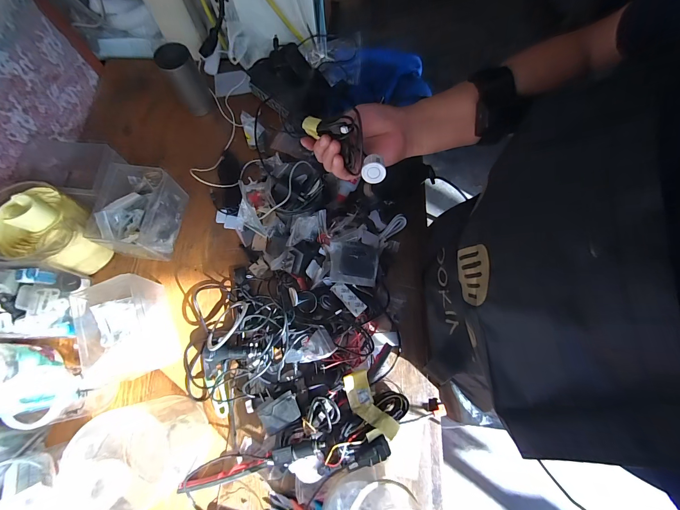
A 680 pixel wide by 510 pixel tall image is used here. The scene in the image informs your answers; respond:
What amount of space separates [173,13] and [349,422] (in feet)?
2.578

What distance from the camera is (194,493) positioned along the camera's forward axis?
45.5 centimetres

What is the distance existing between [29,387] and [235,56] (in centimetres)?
65.4

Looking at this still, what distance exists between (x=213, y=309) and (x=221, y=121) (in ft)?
1.278

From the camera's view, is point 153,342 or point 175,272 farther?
point 175,272

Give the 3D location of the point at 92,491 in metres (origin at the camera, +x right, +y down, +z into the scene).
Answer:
(-0.332, 0.316, 0.416)

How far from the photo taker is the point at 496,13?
1740 mm

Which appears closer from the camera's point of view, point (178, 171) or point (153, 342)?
point (153, 342)

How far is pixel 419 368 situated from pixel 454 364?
0.125m

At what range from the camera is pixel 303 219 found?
1.646 ft

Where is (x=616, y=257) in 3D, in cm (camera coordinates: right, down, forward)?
(14.3, 0.2, 16.1)

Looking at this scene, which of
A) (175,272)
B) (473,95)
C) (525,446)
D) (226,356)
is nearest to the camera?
(525,446)

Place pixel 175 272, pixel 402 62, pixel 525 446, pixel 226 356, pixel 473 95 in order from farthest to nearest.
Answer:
1. pixel 402 62
2. pixel 175 272
3. pixel 226 356
4. pixel 473 95
5. pixel 525 446

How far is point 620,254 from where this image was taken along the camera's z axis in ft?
0.526

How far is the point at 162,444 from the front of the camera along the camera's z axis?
0.481m

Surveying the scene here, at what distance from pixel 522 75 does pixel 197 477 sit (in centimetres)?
65.8

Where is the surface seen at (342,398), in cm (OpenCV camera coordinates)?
(0.3, 20.5, 44.4)

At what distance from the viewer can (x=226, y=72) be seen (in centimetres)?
67.7

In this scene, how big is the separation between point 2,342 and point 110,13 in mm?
660

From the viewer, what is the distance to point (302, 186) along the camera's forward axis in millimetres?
564

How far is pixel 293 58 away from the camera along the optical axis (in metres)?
0.616

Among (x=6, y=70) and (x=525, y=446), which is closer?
(x=525, y=446)

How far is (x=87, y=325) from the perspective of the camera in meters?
0.461
